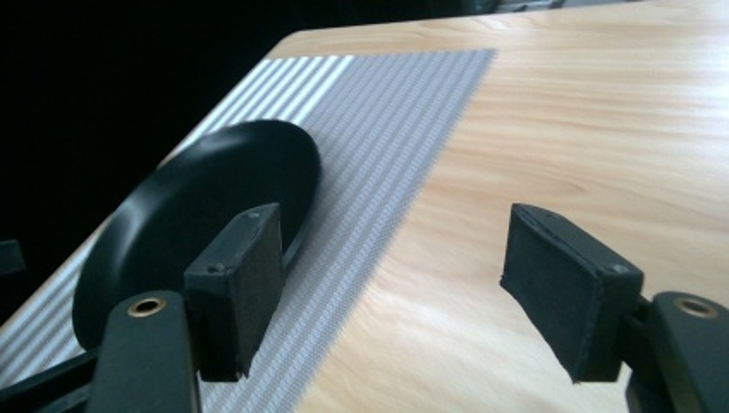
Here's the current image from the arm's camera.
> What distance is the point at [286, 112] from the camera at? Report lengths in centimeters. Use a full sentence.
The range from the camera to the point at [286, 112] is 38 centimeters.
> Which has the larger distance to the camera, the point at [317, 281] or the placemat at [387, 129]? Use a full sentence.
Of the point at [317, 281] and the placemat at [387, 129], the one farther from the camera is the placemat at [387, 129].
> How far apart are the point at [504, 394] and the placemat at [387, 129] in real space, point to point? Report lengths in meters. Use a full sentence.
The distance from the point at [504, 394] to the placemat at [387, 129] is 0.20 meters.
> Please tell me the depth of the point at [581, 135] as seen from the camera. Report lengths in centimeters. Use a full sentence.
The camera is separated from the point at [581, 135] by 22 centimeters.
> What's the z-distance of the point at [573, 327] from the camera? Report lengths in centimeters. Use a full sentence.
In this image, the depth of the point at [573, 327] is roughly 7 centimeters.
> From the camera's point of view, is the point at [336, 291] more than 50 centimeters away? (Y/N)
N.
